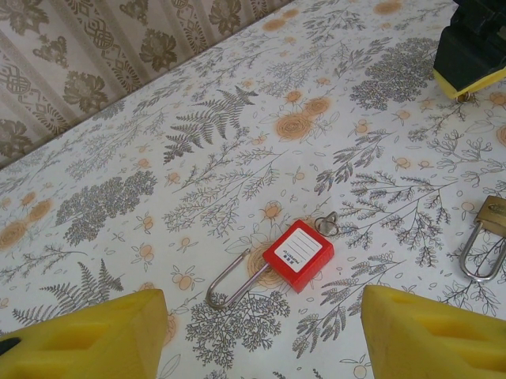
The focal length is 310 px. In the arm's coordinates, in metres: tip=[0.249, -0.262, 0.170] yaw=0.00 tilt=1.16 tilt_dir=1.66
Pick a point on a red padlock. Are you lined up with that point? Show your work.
Red padlock: at (298, 254)
Where the gripper would land if lowered vertically: below the image
Error right in the image: about 0.002 m
Error up in the image: about 0.084 m
Image right, in the arm's axes = (cos(yaw), sin(yaw)) = (cos(0.00), sin(0.00)) = (1.000, 0.000)
Image up, in the arm's axes = (-sin(yaw), cos(yaw)) = (0.000, 1.000)
Move = error right * image right + error up * image up = 0.002 * (1.000, 0.000) + 0.084 * (0.000, 1.000) = (0.002, 0.084) m
Target = tip + move = (0.249, -0.262) + (0.002, 0.084) = (0.251, -0.178) m
Distance to move = sqrt(0.002^2 + 0.084^2) = 0.084 m
Lined up (within 0.02 m)? 0.084 >= 0.02, so no
